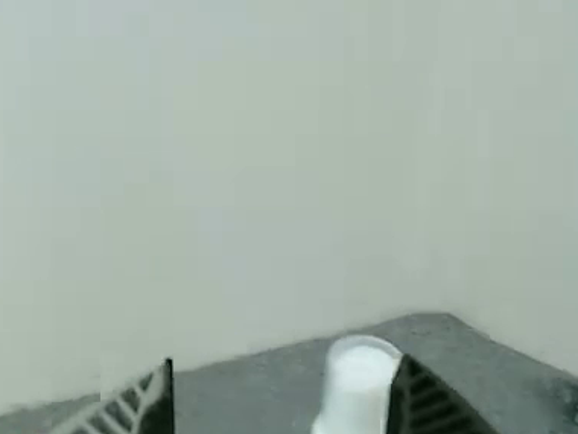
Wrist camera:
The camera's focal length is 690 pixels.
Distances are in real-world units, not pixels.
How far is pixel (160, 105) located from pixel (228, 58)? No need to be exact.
The distance is about 79 millimeters.

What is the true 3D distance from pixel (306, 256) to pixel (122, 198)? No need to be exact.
Around 234 millimeters, point to point.

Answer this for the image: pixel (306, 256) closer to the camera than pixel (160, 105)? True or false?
false

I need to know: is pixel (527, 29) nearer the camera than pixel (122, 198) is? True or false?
false

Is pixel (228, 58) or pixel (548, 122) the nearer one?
Pixel (228, 58).

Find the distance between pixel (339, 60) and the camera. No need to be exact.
It's about 696 millimeters away.

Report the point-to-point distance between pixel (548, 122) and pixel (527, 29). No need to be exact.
101 millimeters

